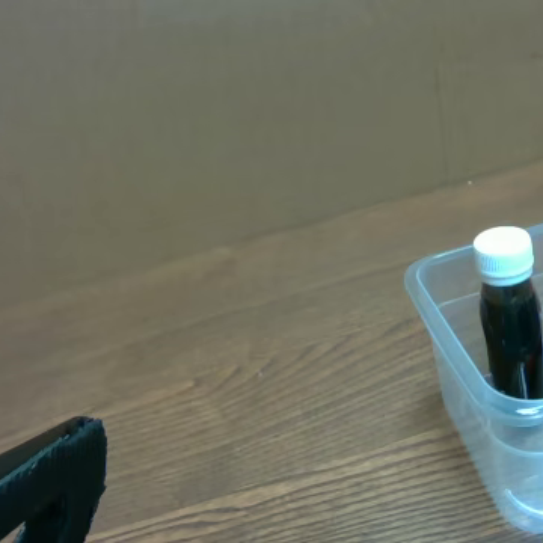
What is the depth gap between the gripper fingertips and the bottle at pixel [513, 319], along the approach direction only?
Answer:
About 6.0 inches, forward only.
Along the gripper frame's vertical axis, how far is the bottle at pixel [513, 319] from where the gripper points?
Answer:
It's 2.5 inches down.
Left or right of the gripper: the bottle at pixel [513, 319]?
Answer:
For the bottle at pixel [513, 319], it's right.
